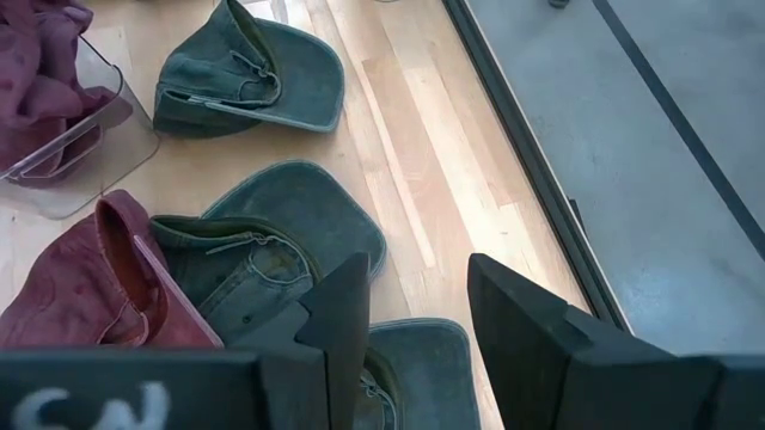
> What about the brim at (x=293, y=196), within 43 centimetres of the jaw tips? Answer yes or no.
yes
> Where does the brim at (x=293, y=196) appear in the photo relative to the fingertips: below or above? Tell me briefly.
In the photo, the brim at (x=293, y=196) is above the fingertips.
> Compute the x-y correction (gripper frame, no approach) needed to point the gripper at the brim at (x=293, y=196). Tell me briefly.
It's 4.1 inches to the left and 2.8 inches down.
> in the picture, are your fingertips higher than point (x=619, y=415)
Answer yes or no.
Yes.
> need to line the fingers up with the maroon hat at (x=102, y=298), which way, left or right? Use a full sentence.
Relative to the end effector, the maroon hat at (x=102, y=298) falls on the left.
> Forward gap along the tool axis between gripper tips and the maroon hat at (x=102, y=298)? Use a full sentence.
Only counting the approach direction, the maroon hat at (x=102, y=298) is forward of the fingertip plane by 9.0 inches.
